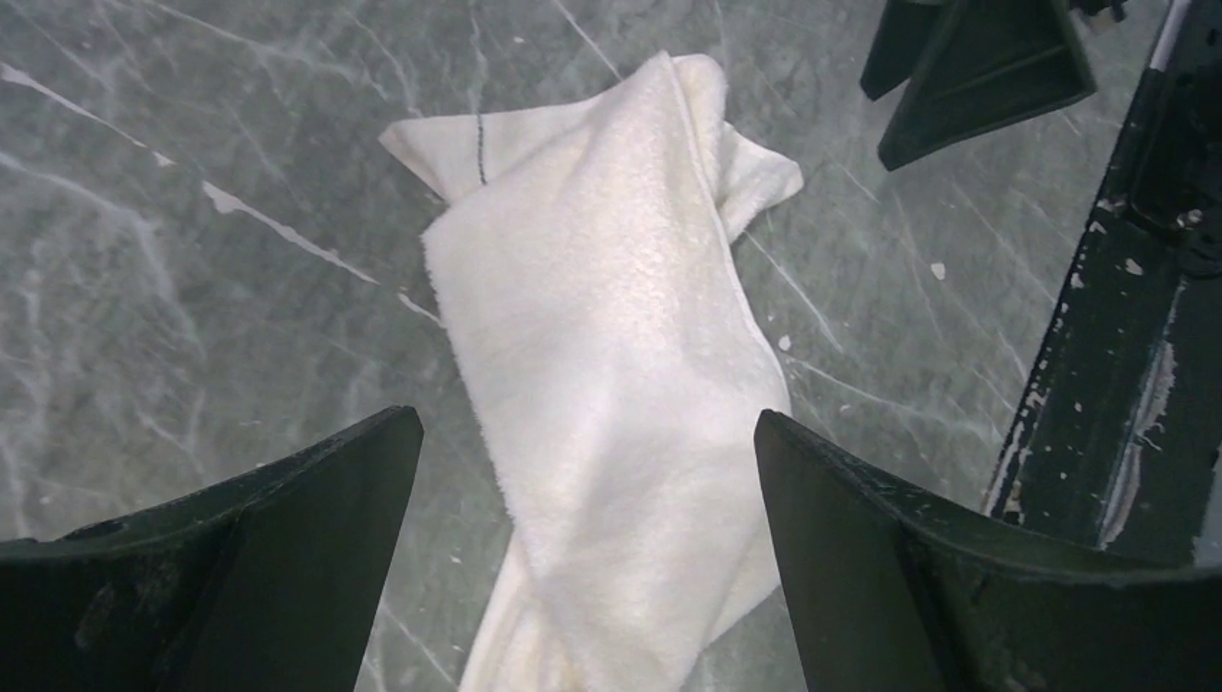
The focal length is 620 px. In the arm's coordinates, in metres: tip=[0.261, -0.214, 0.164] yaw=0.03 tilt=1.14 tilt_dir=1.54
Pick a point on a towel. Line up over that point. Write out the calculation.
Towel: at (604, 191)
Going straight down, the gripper lands at: (556, 462)
Offset right in the picture: about 0.018 m
Offset up in the picture: about 0.127 m
Picture right, in the arm's axes = (cos(yaw), sin(yaw)) = (cos(0.03), sin(0.03)) = (1.000, 0.030)
Picture up, in the arm's axes = (-sin(yaw), cos(yaw)) = (-0.030, 1.000)
Move = offset right * picture right + offset up * picture up = 0.018 * (1.000, 0.030) + 0.127 * (-0.030, 1.000) = (0.014, 0.128) m
Goal = tip + move = (0.261, -0.214) + (0.014, 0.128) = (0.275, -0.086) m
Distance to move = sqrt(0.014^2 + 0.128^2) = 0.129 m
Already lined up (within 0.02 m)? 0.129 >= 0.02, so no
